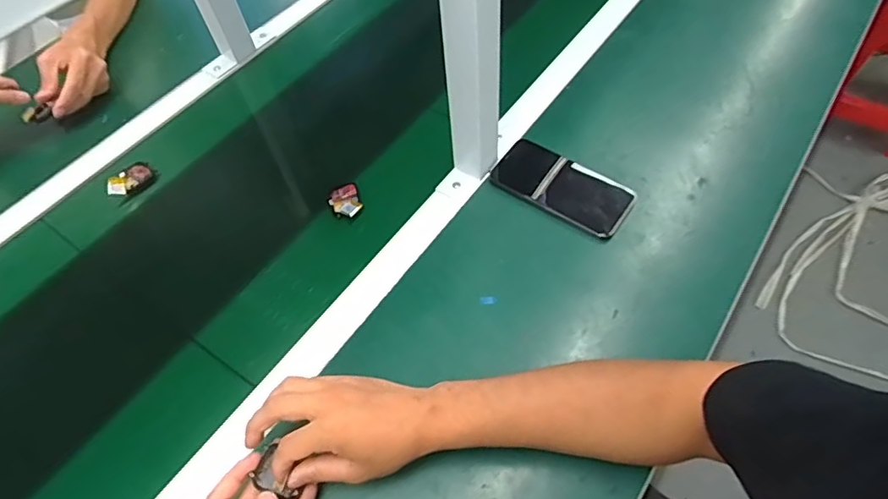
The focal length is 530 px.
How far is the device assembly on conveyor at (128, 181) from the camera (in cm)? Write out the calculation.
Edges: (107, 194), (154, 169)
True size across the line of sight ≈ 6.8 cm
Size in pixels = sqrt((154 - 107)^2 + (194 - 169)^2) = 53 px
Distance from the camera = focal length * true size / size in pixels = 530 * 6.8 / 53 = 68.0 cm
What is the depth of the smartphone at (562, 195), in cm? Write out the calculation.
Edges: (501, 158), (623, 219)
True size across the line of sight ≈ 16.2 cm
Size in pixels = sqrt((623 - 501)^2 + (219 - 158)^2) = 136 px
Distance from the camera = focal length * true size / size in pixels = 530 * 16.2 / 136 = 63.1 cm
